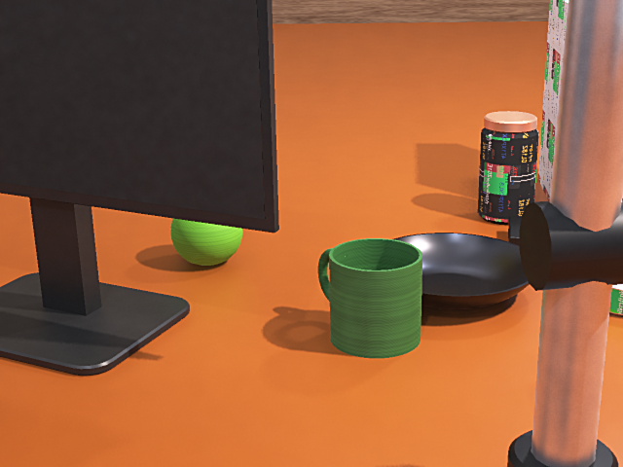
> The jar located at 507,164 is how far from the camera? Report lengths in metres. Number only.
1.154
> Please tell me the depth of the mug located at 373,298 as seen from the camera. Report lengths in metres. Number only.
0.824
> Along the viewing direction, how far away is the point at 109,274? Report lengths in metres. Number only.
1.050
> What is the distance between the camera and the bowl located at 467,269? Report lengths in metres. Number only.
1.027
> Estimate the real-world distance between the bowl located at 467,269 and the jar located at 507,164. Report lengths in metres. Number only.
0.193
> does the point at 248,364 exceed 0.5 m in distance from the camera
Yes
